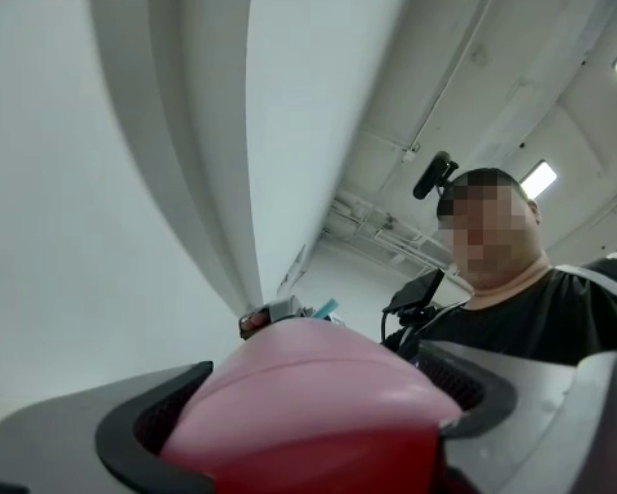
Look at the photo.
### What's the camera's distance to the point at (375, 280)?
Maybe 2.663 m.

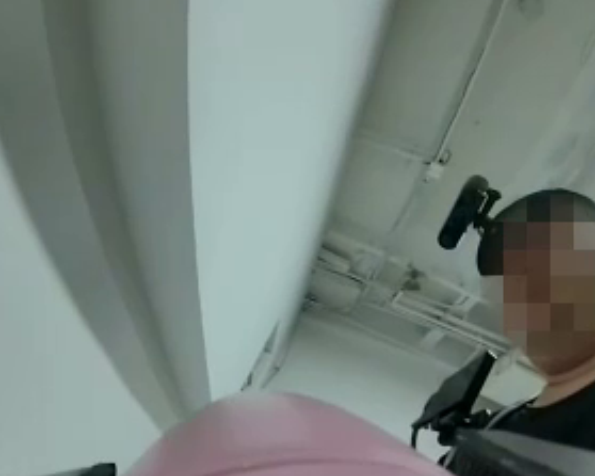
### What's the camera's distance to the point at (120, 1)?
Maybe 0.278 m.

